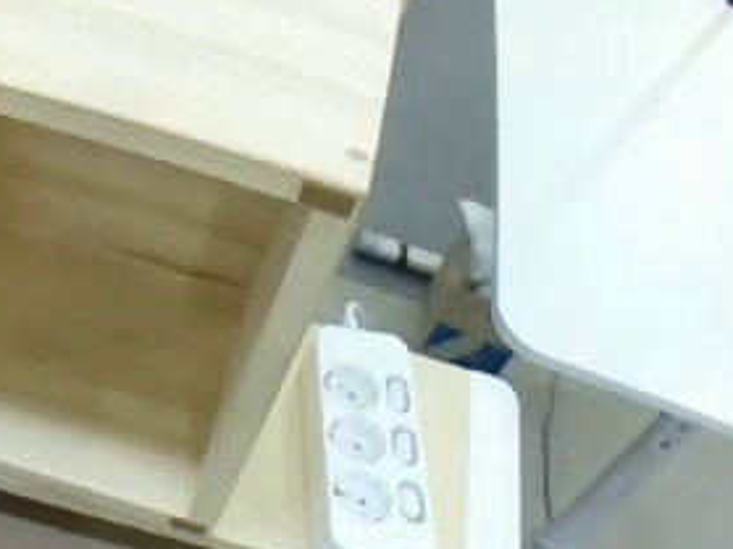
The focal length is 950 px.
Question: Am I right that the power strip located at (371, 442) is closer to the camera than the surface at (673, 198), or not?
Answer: yes

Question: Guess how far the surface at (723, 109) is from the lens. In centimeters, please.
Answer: 139.4cm

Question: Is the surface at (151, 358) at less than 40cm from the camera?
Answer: no

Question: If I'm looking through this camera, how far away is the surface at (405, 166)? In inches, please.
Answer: 104.3in

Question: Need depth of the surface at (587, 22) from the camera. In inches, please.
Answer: 56.1in

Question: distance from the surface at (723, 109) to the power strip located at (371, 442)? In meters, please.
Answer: 1.037m

